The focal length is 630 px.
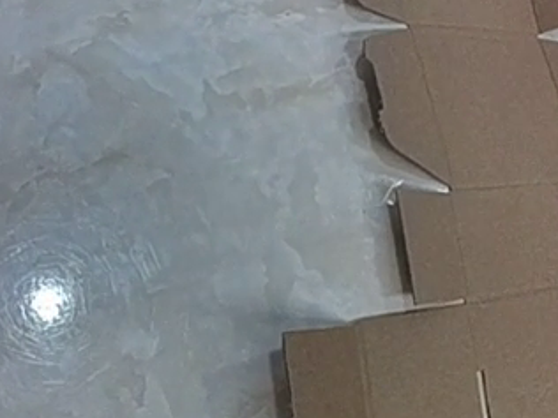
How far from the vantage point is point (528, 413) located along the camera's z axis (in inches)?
11.66

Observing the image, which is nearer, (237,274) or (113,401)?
(113,401)

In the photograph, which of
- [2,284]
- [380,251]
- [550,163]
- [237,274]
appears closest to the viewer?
[2,284]

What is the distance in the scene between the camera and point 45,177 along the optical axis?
26.6cm

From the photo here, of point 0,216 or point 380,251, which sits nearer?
point 0,216

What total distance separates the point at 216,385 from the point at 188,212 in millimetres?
78

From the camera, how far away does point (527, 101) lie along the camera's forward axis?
1.174ft

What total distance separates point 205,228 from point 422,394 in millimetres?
130

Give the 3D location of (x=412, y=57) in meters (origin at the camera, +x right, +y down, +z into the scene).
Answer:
(0.076, -0.085, 0.342)

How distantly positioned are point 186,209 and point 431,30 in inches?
7.22

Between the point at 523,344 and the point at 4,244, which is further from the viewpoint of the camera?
the point at 523,344

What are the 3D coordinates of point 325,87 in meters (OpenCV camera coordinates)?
(0.025, -0.063, 0.320)

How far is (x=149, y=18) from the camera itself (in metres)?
0.303

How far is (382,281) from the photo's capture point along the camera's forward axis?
0.976ft

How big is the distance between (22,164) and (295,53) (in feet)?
0.493

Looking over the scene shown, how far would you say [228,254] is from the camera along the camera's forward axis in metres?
0.280

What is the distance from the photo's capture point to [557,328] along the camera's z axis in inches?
12.46

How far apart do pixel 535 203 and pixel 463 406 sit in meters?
0.124

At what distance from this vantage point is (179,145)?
289mm

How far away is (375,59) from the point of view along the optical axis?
13.11 inches

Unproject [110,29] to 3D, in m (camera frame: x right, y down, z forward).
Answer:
(-0.084, -0.090, 0.296)

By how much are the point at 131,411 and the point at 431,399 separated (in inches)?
5.51

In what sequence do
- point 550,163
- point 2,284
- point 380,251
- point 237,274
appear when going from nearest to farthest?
point 2,284 → point 237,274 → point 380,251 → point 550,163
